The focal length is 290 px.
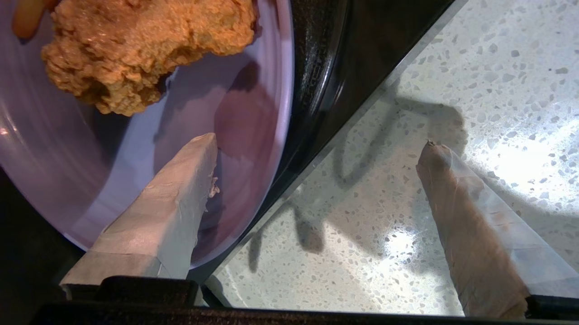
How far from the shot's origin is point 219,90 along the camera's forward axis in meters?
0.15

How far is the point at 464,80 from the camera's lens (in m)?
0.14

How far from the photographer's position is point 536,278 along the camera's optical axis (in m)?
0.07

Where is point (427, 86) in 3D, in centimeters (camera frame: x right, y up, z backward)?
(6.9, 3.9, -14.6)

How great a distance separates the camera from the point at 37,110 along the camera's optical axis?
7.15 inches

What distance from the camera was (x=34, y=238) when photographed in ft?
0.73

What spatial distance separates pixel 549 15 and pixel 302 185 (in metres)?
0.14

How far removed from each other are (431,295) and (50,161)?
9.79 inches

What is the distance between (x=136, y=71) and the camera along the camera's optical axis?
0.417 ft

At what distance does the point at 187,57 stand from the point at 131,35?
0.90 inches

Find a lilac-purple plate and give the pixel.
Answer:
(253, 113)

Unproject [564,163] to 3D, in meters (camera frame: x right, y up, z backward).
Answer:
(0.126, 0.000, -0.132)

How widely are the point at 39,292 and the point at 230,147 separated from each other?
193mm

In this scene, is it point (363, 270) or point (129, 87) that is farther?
point (363, 270)

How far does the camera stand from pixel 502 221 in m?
0.09

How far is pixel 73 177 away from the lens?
183mm
